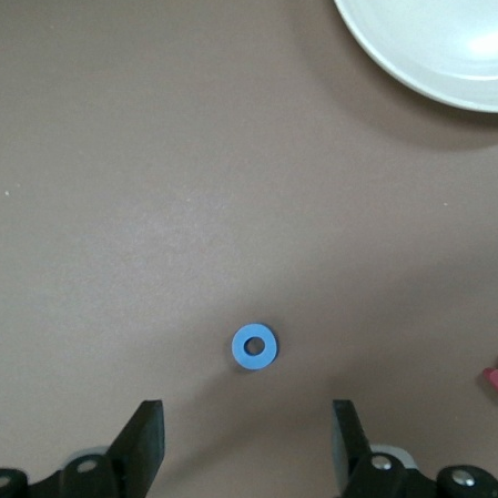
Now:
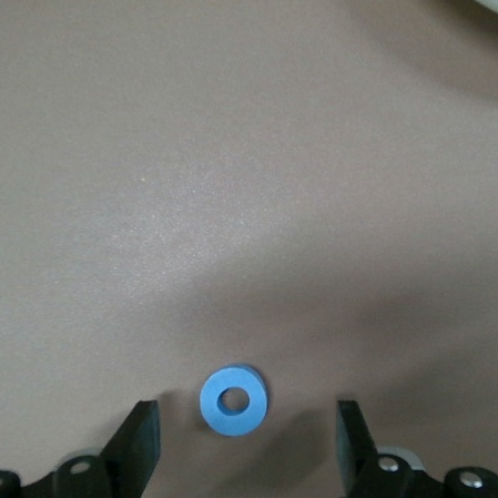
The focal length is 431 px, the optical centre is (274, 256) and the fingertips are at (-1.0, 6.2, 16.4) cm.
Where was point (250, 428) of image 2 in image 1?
[266, 363]
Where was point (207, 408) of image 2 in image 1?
[237, 351]
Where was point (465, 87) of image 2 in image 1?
[400, 136]
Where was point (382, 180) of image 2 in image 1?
[349, 198]
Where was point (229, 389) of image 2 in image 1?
[251, 338]
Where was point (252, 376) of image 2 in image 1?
[267, 329]
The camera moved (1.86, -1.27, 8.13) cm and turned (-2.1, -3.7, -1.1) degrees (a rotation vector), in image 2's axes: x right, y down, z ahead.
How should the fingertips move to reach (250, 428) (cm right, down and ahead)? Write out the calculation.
In image 1: (266, 363)
Lens distortion: small
Without the rotation = (266, 363) rotated by (2.1, 3.7, 1.1) degrees = (292, 347)
Disparity in y = 347 − 428 = -81 px
Pixels from centre = 347 − 256 = 91 px
Depth = (focal length × move down − pixels from centre × move ahead) ÷ disparity = (431 × (-1.27) − 91 × 8.13) ÷ (-81) = (-547.37 − 739.83) ÷ (-81) = -1287.2 ÷ (-81) = 15.9 cm
Right of the camera = (x − centre x) × depth ÷ focal length = (250 − 274) × 15.9 ÷ 431 = -0.9 cm
Down from the camera = (y − centre y) × depth ÷ focal length = (428 − 256) × 15.9 ÷ 431 = 6.3 cm
Offset = (right, down, depth) − fingertips = (-0.9, 6.3, 15.9) − (-1.0, 6.2, 16.4) = (0.1, 0.1, -0.5) cm
Between the fingers? yes
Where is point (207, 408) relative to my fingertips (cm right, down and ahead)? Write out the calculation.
In image 1: (237, 351)
Lens distortion: small
Without the rotation = (237, 351) rotated by (2.1, 3.7, 1.1) degrees = (263, 334)
Disparity in y = 334 − 408 = -74 px
Pixels from centre = 334 − 256 = 78 px
Depth = (focal length × move down − pixels from centre × move ahead) ÷ disparity = (431 × (-1.27) − 78 × 8.13) ÷ (-74) = (-547.37 − 634.14) ÷ (-74) = -1181.51 ÷ (-74) = 16.0 cm
Right of the camera = (x − centre x) × depth ÷ focal length = (207 − 274) × 16.0 ÷ 431 = -2.5 cm
Down from the camera = (y − centre y) × depth ÷ focal length = (408 − 256) × 16.0 ÷ 431 = 5.6 cm
Offset = (right, down, depth) − fingertips = (-2.5, 5.6, 16.0) − (-1.0, 6.2, 16.4) = (-1.5, -0.6, -0.4) cm
Between the fingers? yes
